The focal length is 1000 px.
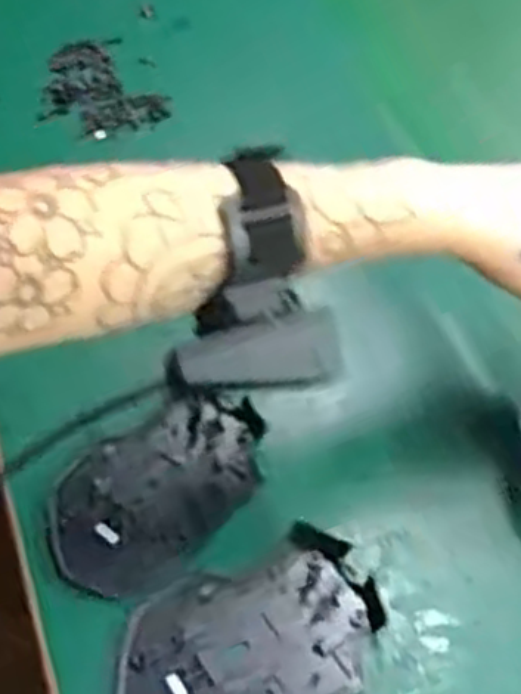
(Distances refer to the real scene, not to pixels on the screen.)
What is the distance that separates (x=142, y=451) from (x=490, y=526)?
0.554 feet

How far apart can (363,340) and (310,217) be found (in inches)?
9.28

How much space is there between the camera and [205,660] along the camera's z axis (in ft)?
1.45

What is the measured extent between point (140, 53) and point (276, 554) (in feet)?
1.26

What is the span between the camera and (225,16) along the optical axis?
2.326 ft

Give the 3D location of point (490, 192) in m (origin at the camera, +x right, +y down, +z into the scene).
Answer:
(0.102, -0.069, 0.446)

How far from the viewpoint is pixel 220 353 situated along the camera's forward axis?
413 mm

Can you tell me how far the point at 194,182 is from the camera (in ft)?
1.28

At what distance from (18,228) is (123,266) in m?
0.04

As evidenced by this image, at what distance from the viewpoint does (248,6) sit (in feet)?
2.35

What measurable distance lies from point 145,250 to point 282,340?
76 mm

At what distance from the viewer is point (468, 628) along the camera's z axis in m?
0.47

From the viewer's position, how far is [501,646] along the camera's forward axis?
46.3 centimetres

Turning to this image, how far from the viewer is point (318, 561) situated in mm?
467

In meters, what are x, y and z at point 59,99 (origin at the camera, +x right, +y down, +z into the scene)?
(-0.137, -0.168, 0.661)

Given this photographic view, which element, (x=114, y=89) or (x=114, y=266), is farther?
(x=114, y=89)

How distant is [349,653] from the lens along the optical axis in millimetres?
446

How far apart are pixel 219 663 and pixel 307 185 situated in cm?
20.4

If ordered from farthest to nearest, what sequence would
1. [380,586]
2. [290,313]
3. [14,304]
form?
[380,586] → [290,313] → [14,304]

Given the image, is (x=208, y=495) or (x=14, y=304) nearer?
(x=14, y=304)

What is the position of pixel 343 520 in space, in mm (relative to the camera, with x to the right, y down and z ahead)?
(38, 79, 483)

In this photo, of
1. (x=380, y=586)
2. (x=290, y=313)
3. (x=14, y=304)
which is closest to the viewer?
(x=14, y=304)

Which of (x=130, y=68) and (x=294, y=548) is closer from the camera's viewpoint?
(x=294, y=548)
